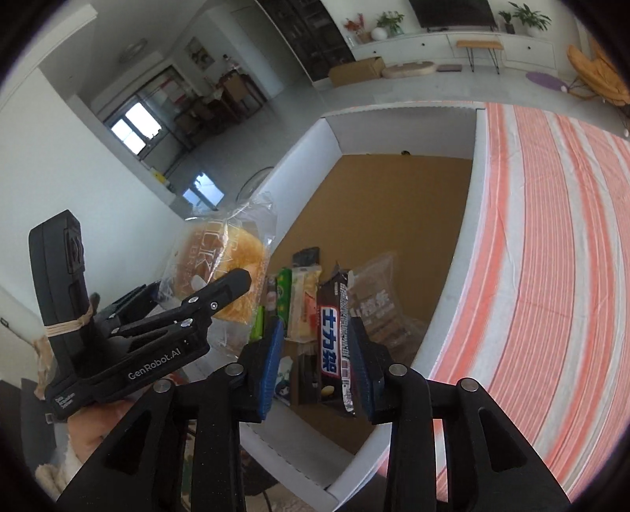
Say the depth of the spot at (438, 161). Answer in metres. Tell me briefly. The estimated depth of the spot at (438, 161) from the camera is 0.326 m.
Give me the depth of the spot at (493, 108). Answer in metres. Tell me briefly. The spot at (493, 108) is at a depth of 0.332 m.
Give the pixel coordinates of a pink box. No pink box in view, so I can't say.
